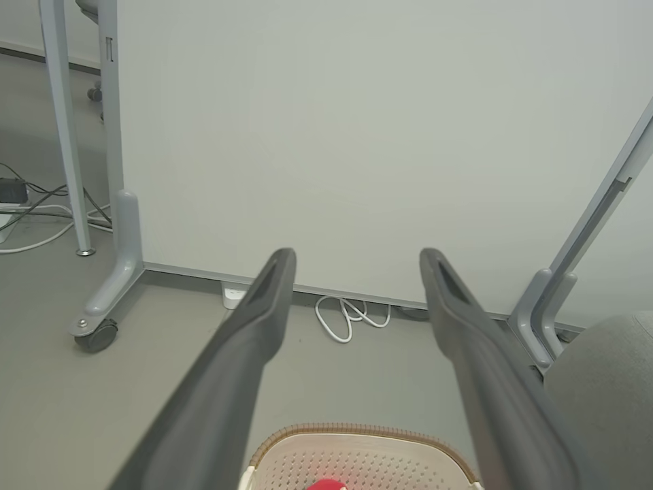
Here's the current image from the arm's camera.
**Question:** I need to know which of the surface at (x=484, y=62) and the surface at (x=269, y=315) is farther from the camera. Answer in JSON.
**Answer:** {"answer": "surface at (x=484, y=62)"}

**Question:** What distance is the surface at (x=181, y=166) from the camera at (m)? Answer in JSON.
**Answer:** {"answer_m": 0.661}

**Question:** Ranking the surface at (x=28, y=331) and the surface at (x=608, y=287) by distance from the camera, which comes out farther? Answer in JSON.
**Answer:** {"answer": "surface at (x=608, y=287)"}

